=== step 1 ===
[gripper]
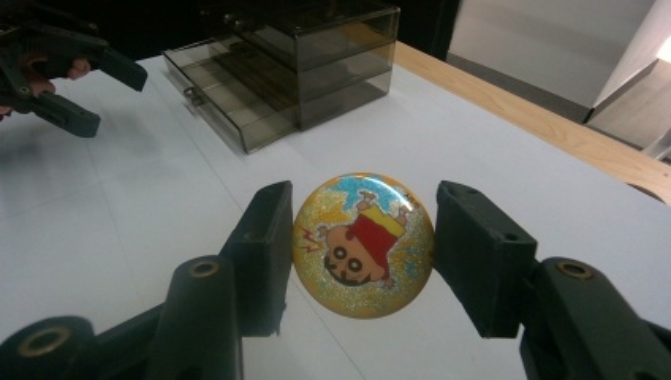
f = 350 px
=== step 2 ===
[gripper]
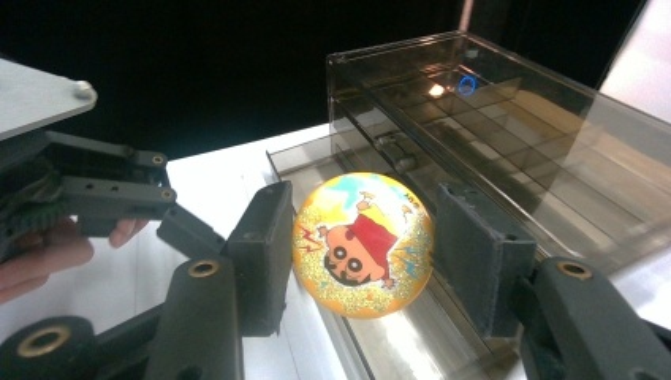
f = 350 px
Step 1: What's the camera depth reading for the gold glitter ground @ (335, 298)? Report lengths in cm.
Approximately 8.4 cm.
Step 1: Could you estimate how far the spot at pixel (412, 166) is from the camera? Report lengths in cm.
Approximately 33.1 cm.
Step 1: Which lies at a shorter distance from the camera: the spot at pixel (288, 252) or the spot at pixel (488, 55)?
The spot at pixel (288, 252).
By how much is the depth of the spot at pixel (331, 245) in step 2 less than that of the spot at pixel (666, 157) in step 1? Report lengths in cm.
115.8 cm.
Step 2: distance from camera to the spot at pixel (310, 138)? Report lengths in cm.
Approximately 36.9 cm.
